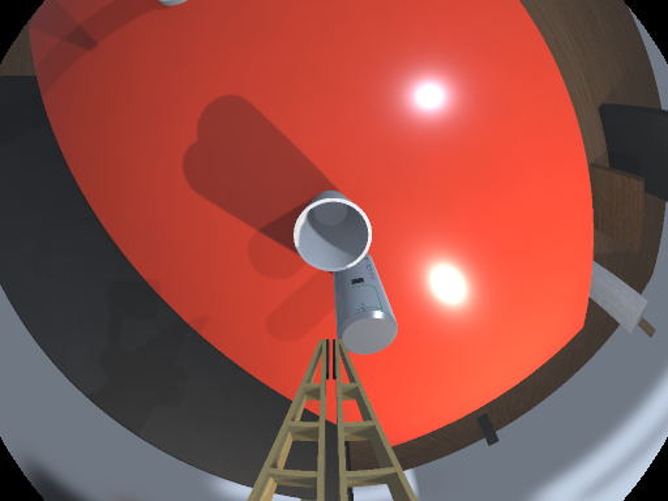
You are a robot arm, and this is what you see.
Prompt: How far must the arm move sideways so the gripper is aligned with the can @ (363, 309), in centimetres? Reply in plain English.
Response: Measured left/right from the fingertips, the can @ (363, 309) sits 2.6 cm right.

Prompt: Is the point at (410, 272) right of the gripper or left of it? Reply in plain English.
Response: The side of the gripper that the point at (410, 272) is on is the right.

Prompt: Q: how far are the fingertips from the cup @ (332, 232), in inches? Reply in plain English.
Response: The Euclidean distance from the gripper fingertips to the cup @ (332, 232) is 7.2 in.

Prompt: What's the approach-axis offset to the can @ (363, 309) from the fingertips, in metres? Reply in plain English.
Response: The remaining forward travel before the fingers are even with the can @ (363, 309) is 0.080 m.

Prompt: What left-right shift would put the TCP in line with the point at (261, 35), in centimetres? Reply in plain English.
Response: To be in line with the point at (261, 35), the fingertips should slide 8.1 cm left.

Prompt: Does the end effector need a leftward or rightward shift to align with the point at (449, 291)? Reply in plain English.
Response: Compared with the jaws, the point at (449, 291) is off to the right.

